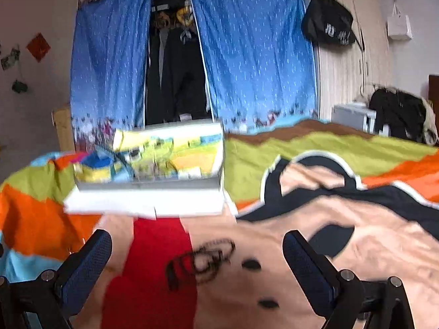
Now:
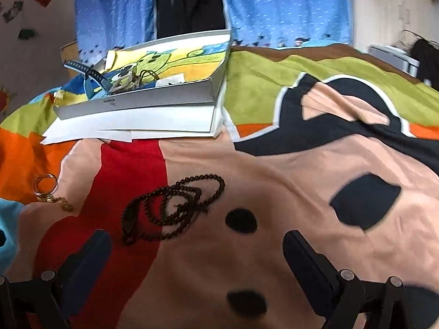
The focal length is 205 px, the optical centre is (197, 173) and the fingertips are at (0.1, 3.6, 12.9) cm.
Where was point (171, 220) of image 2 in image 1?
[204, 271]
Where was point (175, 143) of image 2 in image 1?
[192, 220]
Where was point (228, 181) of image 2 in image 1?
[236, 242]
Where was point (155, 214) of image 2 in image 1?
[189, 269]
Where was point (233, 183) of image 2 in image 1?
[240, 243]
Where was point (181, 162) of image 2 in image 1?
[200, 233]
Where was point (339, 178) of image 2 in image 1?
[309, 231]
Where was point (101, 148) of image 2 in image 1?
[132, 224]
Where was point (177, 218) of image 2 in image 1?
[208, 269]
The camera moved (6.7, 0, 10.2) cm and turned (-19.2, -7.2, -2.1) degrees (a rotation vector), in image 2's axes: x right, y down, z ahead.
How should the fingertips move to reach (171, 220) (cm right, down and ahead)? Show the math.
In image 1: (204, 271)
Lens distortion: small
Without the rotation = (204, 271) rotated by (19.2, 7.2, 2.1) degrees = (226, 197)
Disparity in x = 226 - 171 = 55 px
Pixels from centre = 226 - 197 = 29 px
Depth = (focal length × move right - pixels from centre × move ahead) / disparity = (205 × 6.7 - 29 × 10.2) / 55 = (1373.5 - 295.8) / 55 = 1077.7 / 55 = 19.6 cm
Right of the camera = (x - centre x) × depth / focal length = (171 - 197) × 19.6 / 205 = -2.5 cm
Down from the camera = (y - centre y) × depth / focal length = (220 - 173) × 19.6 / 205 = 4.5 cm
From the fingertips = (right, down, depth) - fingertips = (-2.5, 4.5, 19.6) - (0.1, 3.6, 12.9) = (-2.6, 0.9, 6.7) cm
Would closing now pinch that exact spot? no
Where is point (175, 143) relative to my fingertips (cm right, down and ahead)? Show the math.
In image 1: (192, 220)
Lens distortion: small
Without the rotation = (192, 220) rotated by (19.2, 7.2, 2.1) degrees = (217, 151)
Disparity in x = 217 - 175 = 42 px
Pixels from centre = 217 - 197 = 20 px
Depth = (focal length × move right - pixels from centre × move ahead) / disparity = (205 × 6.7 - 20 × 10.2) / 42 = (1373.5 - 204) / 42 = 1169.5 / 42 = 27.8 cm
Right of the camera = (x - centre x) × depth / focal length = (175 - 197) × 27.8 / 205 = -3.0 cm
Down from the camera = (y - centre y) × depth / focal length = (143 - 173) × 27.8 / 205 = -4.1 cm
From the fingertips = (right, down, depth) - fingertips = (-3.0, -4.1, 27.8) - (0.1, 3.6, 12.9) = (-3.1, -7.7, 14.9) cm
Would closing now pinch that exact spot? no
